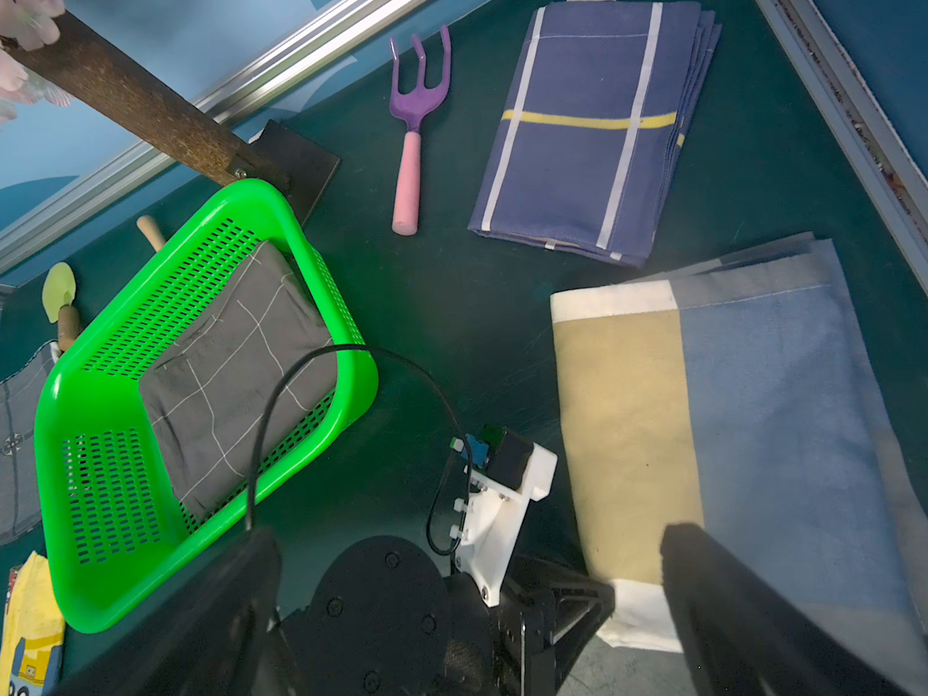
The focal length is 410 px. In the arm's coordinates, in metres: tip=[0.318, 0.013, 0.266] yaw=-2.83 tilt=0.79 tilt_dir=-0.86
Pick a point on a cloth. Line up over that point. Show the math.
Cloth: at (614, 61)
Where the gripper would land: (578, 479)
Error right in the image ≈ 0.054 m
Error up in the image ≈ 0.335 m
Image right, in the arm's axes = (cos(yaw), sin(yaw)) = (cos(-2.83), sin(-2.83)) = (-0.952, -0.307)
Image up, in the arm's axes = (-sin(yaw), cos(yaw)) = (0.307, -0.952)
Move = error right × image right + error up × image up = 0.054 × (-0.952, -0.307) + 0.335 × (0.307, -0.952) = (0.051, -0.335) m
Target = tip + move = (0.318, 0.013) + (0.051, -0.335) = (0.369, -0.322) m
Length of the move = √(0.051² + (-0.335)²) = 0.339 m
Lined up before moving (within 0.02 m)? 0.339 ≥ 0.02, so no
